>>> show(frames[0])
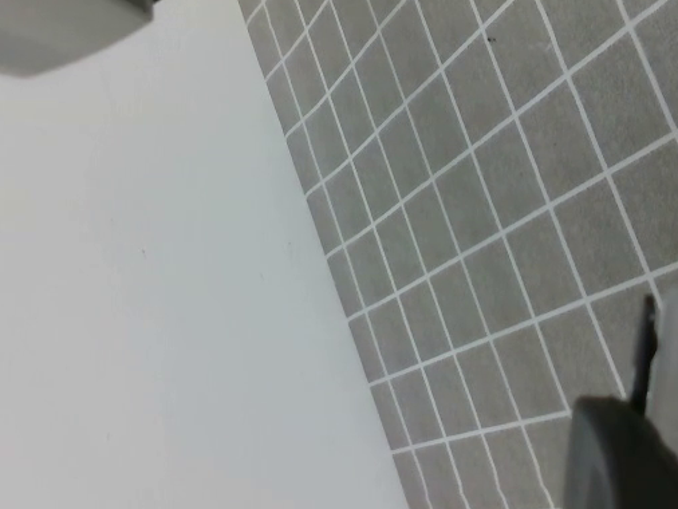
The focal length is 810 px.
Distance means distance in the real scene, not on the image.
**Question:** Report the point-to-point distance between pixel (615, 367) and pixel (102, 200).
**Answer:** 28.2 centimeters

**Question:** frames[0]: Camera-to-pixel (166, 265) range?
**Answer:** 46.0 centimeters

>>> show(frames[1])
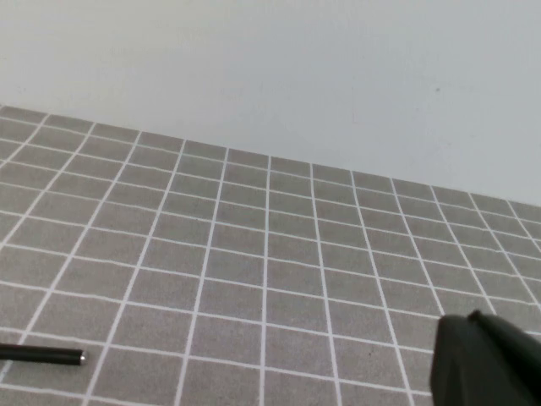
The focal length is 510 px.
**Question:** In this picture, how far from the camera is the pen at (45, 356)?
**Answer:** 34.9 centimeters

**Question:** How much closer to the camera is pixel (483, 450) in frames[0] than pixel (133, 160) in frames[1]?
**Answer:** 14.1 centimeters

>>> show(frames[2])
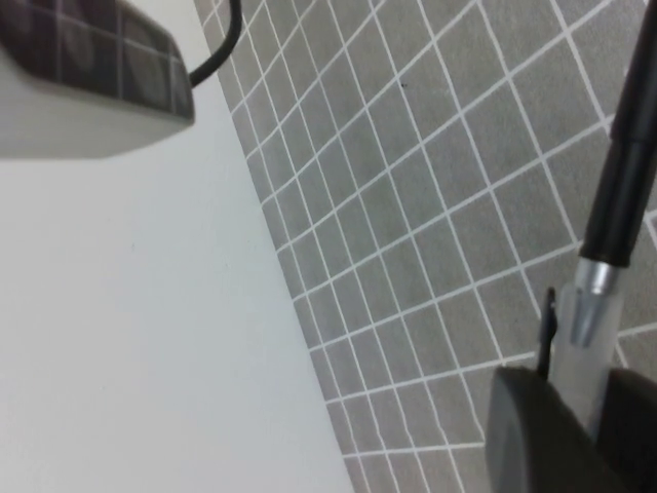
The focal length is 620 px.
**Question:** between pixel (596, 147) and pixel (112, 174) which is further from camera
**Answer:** Pixel (112, 174)

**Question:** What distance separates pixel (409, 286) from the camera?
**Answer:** 40.5 centimeters

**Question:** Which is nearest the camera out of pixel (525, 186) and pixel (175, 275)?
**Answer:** Pixel (525, 186)

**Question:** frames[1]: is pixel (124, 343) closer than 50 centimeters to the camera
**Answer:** Yes

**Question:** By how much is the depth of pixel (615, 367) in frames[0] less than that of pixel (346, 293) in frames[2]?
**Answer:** 11.7 centimeters

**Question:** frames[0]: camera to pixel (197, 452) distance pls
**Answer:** 43.0 centimeters

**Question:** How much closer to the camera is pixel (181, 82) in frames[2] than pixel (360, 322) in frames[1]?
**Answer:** 33.3 centimeters

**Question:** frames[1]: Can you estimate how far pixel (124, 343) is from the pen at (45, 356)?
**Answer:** 5.2 centimeters

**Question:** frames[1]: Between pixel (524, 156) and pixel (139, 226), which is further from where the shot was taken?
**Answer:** Pixel (524, 156)

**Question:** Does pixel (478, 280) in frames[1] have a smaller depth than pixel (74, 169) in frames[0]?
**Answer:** No

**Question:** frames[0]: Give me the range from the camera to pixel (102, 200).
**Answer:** 45.3 centimeters

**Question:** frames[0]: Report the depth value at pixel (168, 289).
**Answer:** 45.5 centimeters

